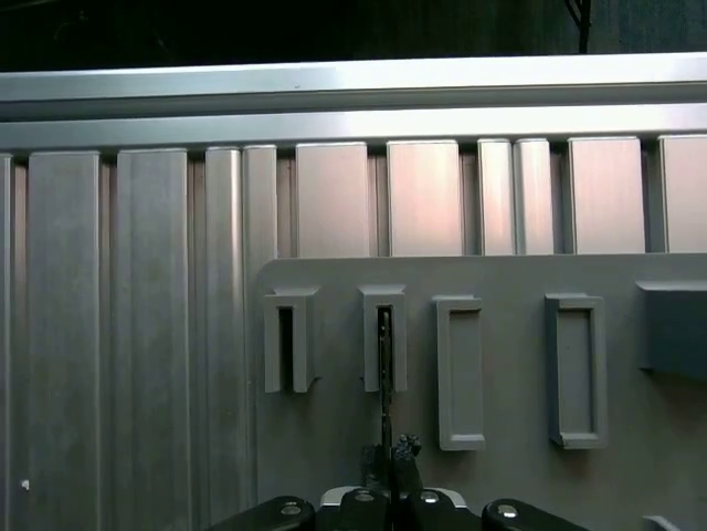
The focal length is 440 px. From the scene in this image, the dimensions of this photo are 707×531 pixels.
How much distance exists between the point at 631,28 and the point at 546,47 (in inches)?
8.35

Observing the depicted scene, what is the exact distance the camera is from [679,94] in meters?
0.19

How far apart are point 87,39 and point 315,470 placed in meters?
1.24

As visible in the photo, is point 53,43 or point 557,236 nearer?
point 557,236

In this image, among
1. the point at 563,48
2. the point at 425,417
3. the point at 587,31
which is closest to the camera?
the point at 425,417

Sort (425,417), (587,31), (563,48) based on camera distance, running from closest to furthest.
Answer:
(425,417) < (587,31) < (563,48)

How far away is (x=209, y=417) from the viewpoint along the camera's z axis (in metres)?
0.19

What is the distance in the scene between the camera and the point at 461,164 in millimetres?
192

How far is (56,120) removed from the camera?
0.19 meters

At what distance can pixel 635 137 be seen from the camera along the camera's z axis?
0.619ft

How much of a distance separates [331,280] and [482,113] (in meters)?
0.10

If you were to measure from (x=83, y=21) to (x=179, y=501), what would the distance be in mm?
1246

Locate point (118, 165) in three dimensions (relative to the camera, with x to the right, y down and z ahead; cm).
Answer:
(-10.2, -4.6, 19.0)

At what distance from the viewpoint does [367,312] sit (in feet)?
0.54

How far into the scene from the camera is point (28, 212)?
19.2 centimetres

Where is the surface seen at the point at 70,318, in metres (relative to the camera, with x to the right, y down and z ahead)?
(-0.122, 0.020, 0.187)

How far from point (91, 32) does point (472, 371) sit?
4.132ft

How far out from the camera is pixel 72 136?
19.0 centimetres

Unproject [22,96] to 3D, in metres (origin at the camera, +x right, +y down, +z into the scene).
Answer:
(-0.144, -0.076, 0.190)

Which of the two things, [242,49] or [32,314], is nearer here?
[32,314]

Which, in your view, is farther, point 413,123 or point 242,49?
point 242,49

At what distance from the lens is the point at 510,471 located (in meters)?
0.18

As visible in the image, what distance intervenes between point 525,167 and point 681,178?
0.223 ft
